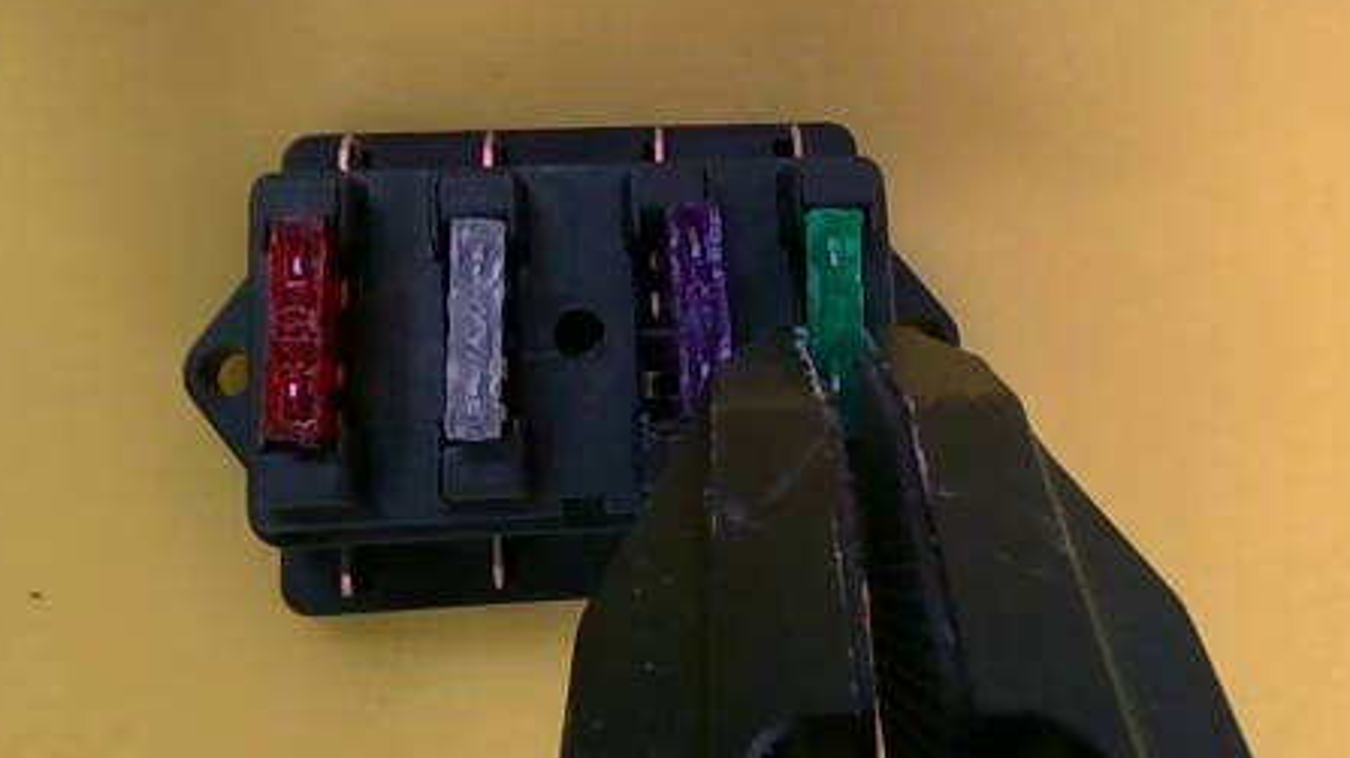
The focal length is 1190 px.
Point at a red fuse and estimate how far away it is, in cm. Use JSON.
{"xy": [300, 336], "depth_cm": 11.0}
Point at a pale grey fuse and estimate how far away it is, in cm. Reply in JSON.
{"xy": [481, 330], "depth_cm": 11.3}
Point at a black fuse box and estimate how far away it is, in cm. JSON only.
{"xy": [560, 366], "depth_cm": 11.7}
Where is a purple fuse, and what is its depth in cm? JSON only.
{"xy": [696, 306], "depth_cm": 11.5}
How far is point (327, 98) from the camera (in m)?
0.135
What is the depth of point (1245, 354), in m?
0.137
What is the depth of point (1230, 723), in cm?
6.1
